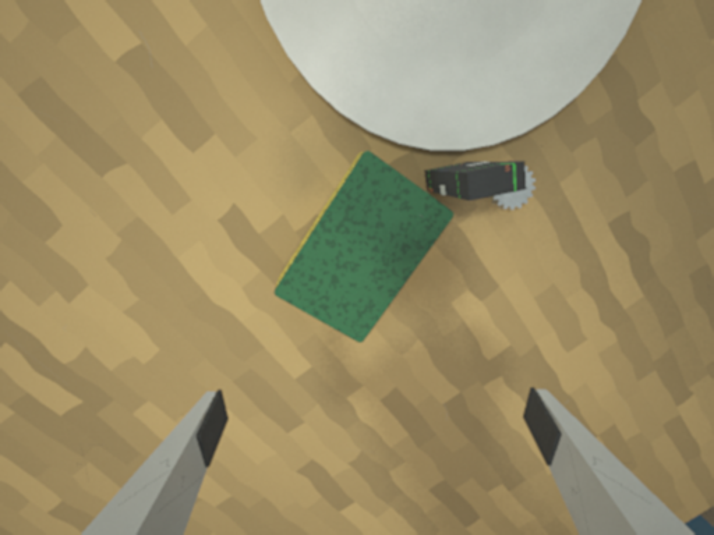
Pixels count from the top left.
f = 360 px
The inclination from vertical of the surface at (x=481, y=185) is 90 degrees.
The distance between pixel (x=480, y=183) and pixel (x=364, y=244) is 3.3 in.
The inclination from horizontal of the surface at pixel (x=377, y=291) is 0 degrees.
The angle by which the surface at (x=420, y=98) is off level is 11 degrees.
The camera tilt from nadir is 17 degrees.
